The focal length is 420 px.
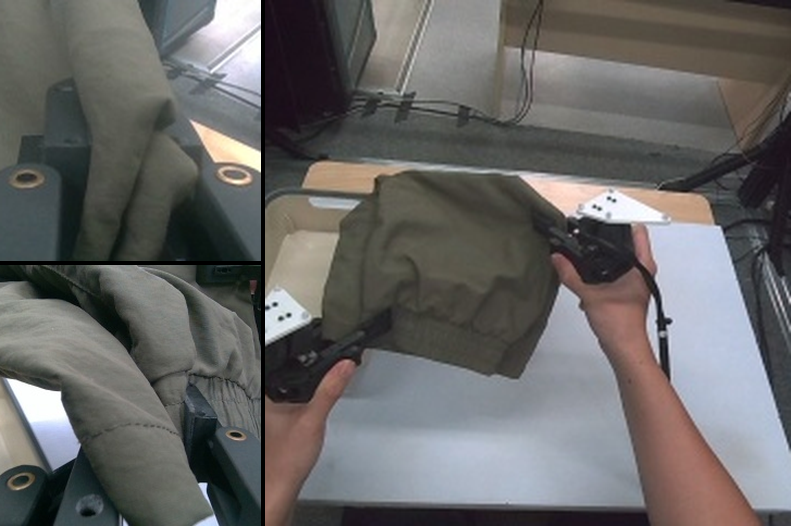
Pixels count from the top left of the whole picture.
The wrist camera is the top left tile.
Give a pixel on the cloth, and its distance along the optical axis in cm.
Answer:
(120, 126), 8.1 cm

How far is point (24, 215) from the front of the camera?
0.064 meters

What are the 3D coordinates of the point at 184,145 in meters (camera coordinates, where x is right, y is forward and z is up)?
(0.010, 0.085, -0.003)

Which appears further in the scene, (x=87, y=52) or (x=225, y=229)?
(x=87, y=52)

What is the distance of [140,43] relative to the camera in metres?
0.096

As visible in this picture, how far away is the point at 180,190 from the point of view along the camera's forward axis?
8.1 centimetres

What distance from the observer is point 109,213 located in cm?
8.3

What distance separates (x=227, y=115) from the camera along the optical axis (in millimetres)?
1644

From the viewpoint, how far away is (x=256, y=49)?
2.063 meters

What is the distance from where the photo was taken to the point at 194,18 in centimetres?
196.5

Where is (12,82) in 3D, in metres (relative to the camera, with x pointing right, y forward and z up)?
(-0.047, 0.164, 0.019)

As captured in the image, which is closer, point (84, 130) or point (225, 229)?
point (225, 229)

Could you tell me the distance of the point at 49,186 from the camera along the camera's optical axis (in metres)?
0.072

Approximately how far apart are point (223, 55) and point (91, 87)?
1982mm

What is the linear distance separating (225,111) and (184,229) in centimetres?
161.8

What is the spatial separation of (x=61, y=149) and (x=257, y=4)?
8.567ft
